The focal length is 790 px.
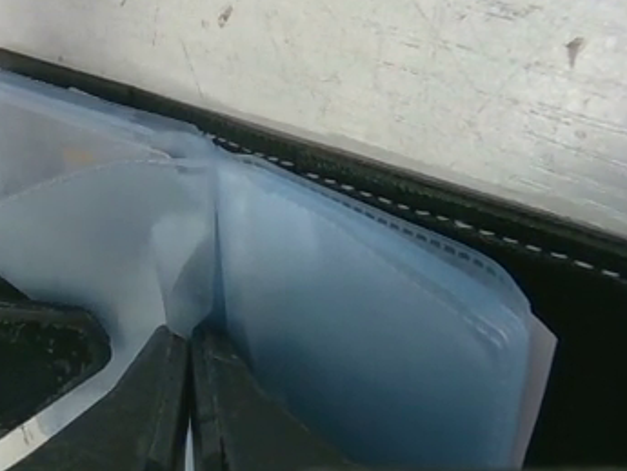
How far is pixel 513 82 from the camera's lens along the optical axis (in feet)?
0.309

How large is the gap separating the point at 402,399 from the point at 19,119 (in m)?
0.104

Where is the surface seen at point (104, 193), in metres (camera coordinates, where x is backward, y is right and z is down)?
(-0.136, -0.037, -0.007)

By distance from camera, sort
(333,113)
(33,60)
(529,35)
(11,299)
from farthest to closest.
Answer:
(33,60)
(11,299)
(333,113)
(529,35)

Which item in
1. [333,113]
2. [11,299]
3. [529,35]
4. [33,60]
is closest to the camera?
[529,35]

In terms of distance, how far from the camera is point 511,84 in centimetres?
9.4

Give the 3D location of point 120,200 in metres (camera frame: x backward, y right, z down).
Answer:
(-0.136, -0.034, -0.006)

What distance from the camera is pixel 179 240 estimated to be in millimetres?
134

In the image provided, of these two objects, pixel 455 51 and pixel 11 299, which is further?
pixel 11 299

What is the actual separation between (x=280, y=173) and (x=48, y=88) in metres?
0.066

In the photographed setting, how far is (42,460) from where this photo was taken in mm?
79

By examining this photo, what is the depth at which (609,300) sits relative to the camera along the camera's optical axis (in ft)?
0.304

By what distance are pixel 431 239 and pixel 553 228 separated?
0.053 feet

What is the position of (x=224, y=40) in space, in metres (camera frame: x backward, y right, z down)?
(-0.123, -0.014, -0.030)

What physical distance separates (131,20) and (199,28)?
0.059ft

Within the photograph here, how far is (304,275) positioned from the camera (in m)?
0.117

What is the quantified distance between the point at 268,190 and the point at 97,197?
3.6cm

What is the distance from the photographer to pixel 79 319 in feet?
0.471

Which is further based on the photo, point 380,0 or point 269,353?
point 269,353

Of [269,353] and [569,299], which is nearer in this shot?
[569,299]

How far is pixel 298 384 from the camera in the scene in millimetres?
124

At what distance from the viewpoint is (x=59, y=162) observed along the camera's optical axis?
15.8cm

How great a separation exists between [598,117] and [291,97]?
0.147 ft
